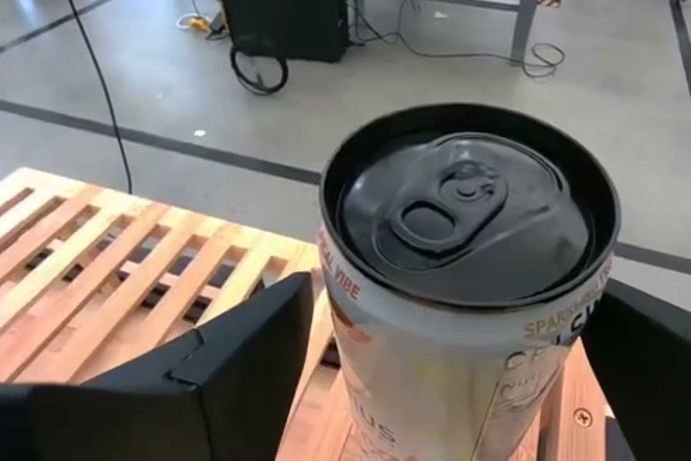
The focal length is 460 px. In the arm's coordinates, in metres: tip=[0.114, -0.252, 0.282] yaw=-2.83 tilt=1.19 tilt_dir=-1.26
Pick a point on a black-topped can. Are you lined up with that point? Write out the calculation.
Black-topped can: at (465, 221)
Going straight down, the gripper lands at: (449, 287)
Gap right in the picture ≈ 0.001 m
Gap up in the picture ≈ -0.007 m, after correcting for the viewing angle (in raw pixels, the point is above the landing spot)
Picture right, in the arm's axes = (cos(yaw), sin(yaw)) = (cos(-2.83), sin(-2.83)) = (-0.952, -0.307)
Picture up, in the arm's axes = (-sin(yaw), cos(yaw)) = (0.307, -0.952)
Move = gap right × picture right + gap up × picture up = 0.001 × (-0.952, -0.307) + (-0.007) × (0.307, -0.952) = (-0.003, 0.006) m
Target = tip + move = (0.114, -0.252) + (-0.003, 0.006) = (0.111, -0.246) m
Length of the move = √((-0.003)² + 0.006²) = 0.007 m
Lined up (within 0.02 m)? 0.007 < 0.02, so yes
